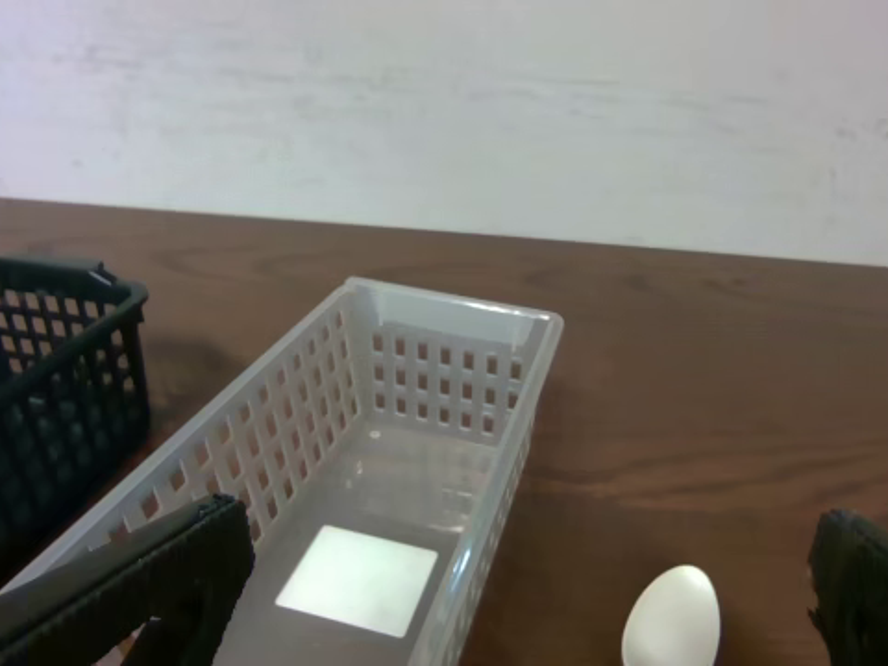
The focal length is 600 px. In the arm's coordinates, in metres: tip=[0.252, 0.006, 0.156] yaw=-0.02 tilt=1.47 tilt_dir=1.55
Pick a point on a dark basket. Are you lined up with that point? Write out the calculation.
Dark basket: pixel (43, 394)
Spot straight below the gripper: below the picture
Gap right in the picture ~ -0.220 m
Gap up in the picture ~ 0.152 m
Picture right, in the arm's axes = (cos(yaw), sin(yaw)) = (cos(-0.02), sin(-0.02)) = (1.000, -0.020)
Picture up, in the arm's axes = (-sin(yaw), cos(yaw)) = (0.020, 1.000)
Move = gap right * picture right + gap up * picture up = -0.220 * (1.000, -0.020) + 0.152 * (0.020, 1.000) = (-0.217, 0.156) m
New position = tip + move = (0.252, 0.006) + (-0.217, 0.156) = (0.035, 0.162) m
Distance to move = sqrt((-0.217)**2 + 0.156**2) = 0.267 m
Lined up (within 0.02 m)? 0.267 >= 0.02, so no
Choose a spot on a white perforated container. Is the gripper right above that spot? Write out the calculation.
White perforated container: pixel (365, 435)
Spot straight below the gripper: below the picture
Gap right in the picture ~ -0.095 m
Gap up in the picture ~ 0.210 m
Picture right, in the arm's axes = (cos(yaw), sin(yaw)) = (cos(-0.02), sin(-0.02)) = (1.000, -0.020)
Picture up, in the arm's axes = (-sin(yaw), cos(yaw)) = (0.020, 1.000)
Move = gap right * picture right + gap up * picture up = -0.095 * (1.000, -0.020) + 0.210 * (0.020, 1.000) = (-0.091, 0.212) m
New position = tip + move = (0.252, 0.006) + (-0.091, 0.212) = (0.161, 0.218) m
Distance to move = sqrt((-0.091)**2 + 0.212**2) = 0.231 m
Lined up (within 0.02 m)? 0.231 >= 0.02, so no
